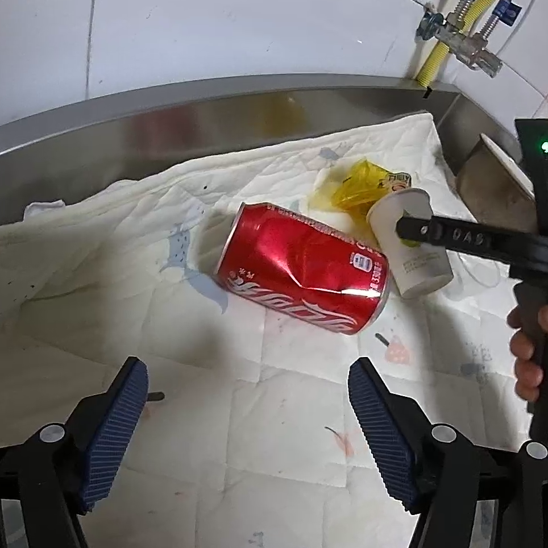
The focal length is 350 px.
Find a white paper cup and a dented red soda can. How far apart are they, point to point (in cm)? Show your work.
White paper cup: at (420, 268), depth ≈ 27.0 cm
Dented red soda can: at (281, 260), depth ≈ 21.2 cm
Offset in the image plane ≈ 12.5 cm
Depth offset = 27.0 - 21.2 = 5.8 cm
Distance = √(offset in the image plane² + depth offset²) = √(12.5² + 5.8²) = 13.8 cm
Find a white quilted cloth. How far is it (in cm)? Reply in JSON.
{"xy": [249, 519], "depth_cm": 16.6}
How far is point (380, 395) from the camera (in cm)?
8.9
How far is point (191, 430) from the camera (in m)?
0.19
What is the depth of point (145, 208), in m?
0.20
